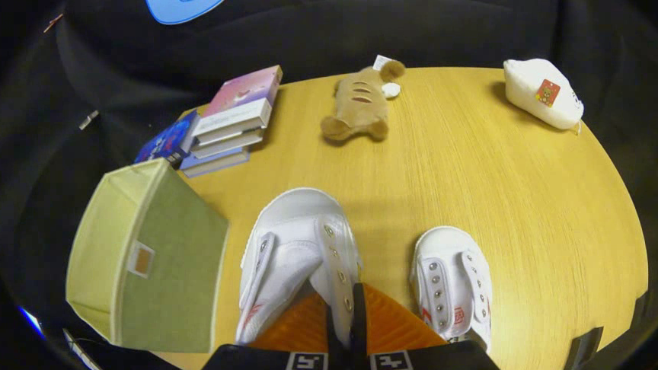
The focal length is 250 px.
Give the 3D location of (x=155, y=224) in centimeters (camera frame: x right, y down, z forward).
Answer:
(-19.9, 5.1, 23.3)

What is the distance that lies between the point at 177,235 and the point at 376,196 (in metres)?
0.276

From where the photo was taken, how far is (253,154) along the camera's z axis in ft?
1.612

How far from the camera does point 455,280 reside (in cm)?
19.5

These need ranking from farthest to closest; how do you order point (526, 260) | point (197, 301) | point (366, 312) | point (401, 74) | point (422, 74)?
point (422, 74) > point (401, 74) > point (197, 301) > point (526, 260) > point (366, 312)

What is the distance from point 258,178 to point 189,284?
24.6 centimetres

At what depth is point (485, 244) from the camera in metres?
0.256

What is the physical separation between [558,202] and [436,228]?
21.3 cm

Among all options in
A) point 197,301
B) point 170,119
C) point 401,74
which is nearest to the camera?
point 197,301

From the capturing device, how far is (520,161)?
12.17 inches

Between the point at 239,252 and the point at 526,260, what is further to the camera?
the point at 239,252

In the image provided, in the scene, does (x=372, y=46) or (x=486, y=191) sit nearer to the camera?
(x=486, y=191)

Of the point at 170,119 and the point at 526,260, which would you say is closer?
the point at 526,260

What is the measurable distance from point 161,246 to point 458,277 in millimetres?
318

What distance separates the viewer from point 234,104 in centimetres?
45.8

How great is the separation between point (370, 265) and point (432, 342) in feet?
0.731

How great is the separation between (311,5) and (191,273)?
2.306 ft

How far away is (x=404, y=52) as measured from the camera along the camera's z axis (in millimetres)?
591

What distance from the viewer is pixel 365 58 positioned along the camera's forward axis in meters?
0.619

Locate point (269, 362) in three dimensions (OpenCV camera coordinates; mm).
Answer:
(-21, 66, 60)

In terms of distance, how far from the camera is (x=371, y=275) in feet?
0.923

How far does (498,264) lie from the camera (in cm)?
23.4

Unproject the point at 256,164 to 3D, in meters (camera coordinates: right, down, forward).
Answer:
(-0.141, -0.046, 0.470)
